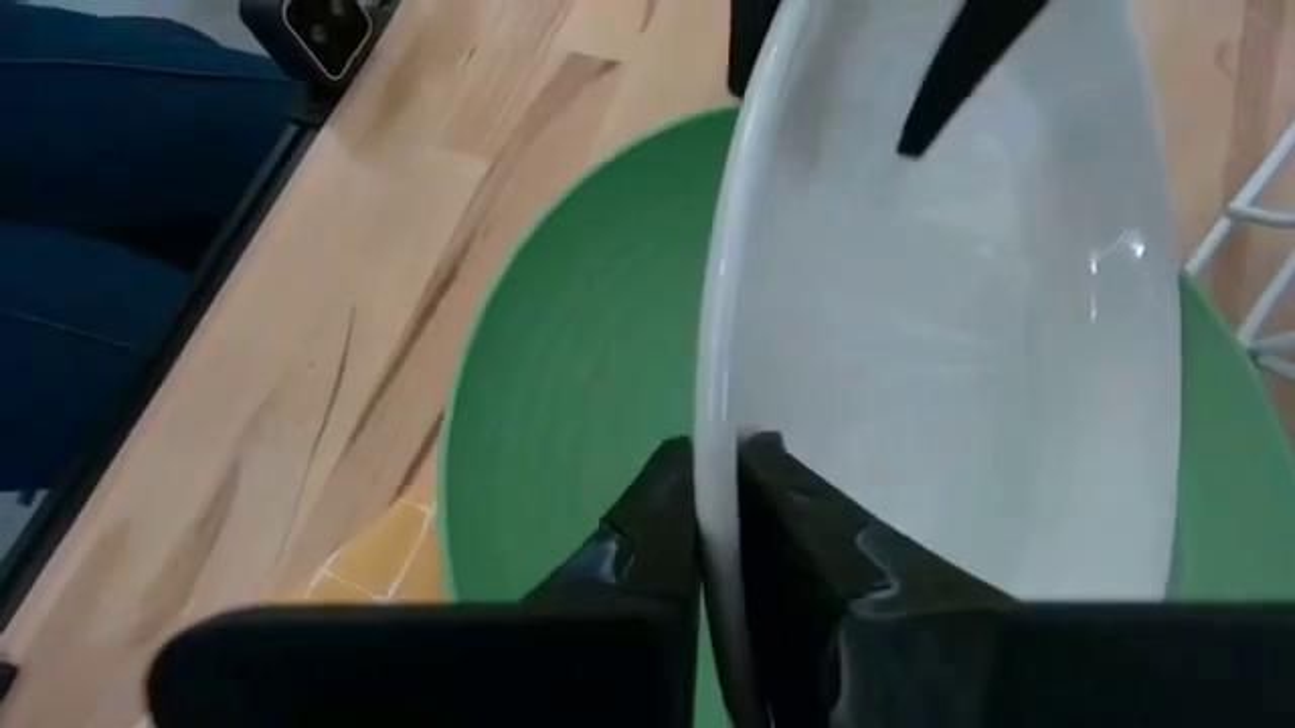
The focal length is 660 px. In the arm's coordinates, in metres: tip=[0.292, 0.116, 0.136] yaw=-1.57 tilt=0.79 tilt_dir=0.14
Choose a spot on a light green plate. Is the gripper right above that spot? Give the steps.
Light green plate: at (573, 395)
Where the gripper would land: (713, 476)
Error right in the image ≈ -0.050 m
Error up in the image ≈ 0.053 m
Image right, in the arm's axes = (cos(yaw), sin(yaw)) = (cos(-1.57), sin(-1.57)) = (0.001, -1.000)
Image up, in the arm's axes = (-sin(yaw), cos(yaw)) = (1.000, 0.001)
Move = error right * image right + error up * image up = -0.050 * (0.001, -1.000) + 0.053 * (1.000, 0.001) = (0.053, 0.050) m
Goal = tip + move = (0.292, 0.116) + (0.053, 0.050) = (0.345, 0.166) m
Distance to move = sqrt(0.053^2 + 0.050^2) = 0.073 m
Lined up (within 0.02 m)? 0.073 >= 0.02, so no
